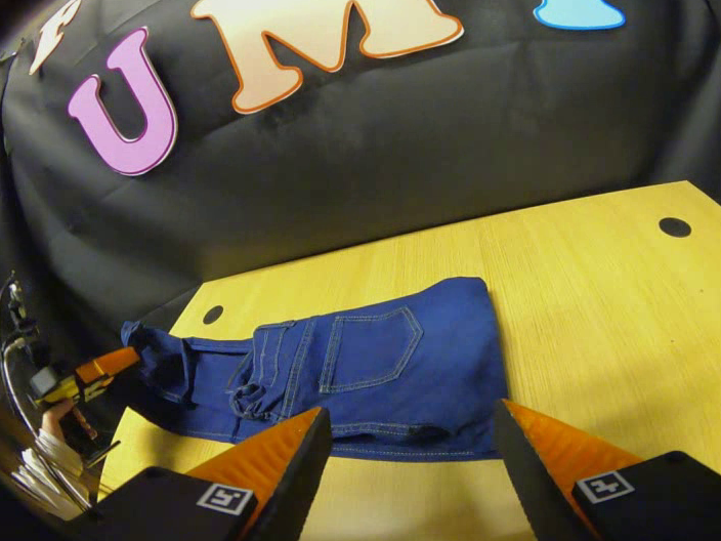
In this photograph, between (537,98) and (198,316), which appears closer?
(537,98)

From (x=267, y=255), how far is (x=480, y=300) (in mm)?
480

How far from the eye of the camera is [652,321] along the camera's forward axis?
0.877 feet

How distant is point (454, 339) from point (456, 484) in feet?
0.589

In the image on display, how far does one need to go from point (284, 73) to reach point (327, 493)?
639 mm

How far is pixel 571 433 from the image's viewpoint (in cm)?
9.4

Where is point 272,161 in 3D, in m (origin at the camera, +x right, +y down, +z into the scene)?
(-0.158, -0.212, 0.532)

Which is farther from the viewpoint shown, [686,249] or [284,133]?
[284,133]

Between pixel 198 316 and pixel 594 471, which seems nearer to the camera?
pixel 594 471

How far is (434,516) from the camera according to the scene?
220mm

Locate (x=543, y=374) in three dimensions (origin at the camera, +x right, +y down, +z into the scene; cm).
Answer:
(19.1, 12.8, 29.5)

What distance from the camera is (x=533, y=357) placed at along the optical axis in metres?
0.318

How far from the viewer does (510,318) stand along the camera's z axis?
1.247 feet

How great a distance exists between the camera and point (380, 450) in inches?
11.81

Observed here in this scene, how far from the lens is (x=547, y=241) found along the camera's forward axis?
46.1 cm

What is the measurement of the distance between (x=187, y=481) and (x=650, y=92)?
0.722m

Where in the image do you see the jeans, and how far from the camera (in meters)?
(368, 371), 0.367 meters

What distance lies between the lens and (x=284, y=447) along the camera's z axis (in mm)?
111

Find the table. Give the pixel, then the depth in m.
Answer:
[675,345], 0.227 m
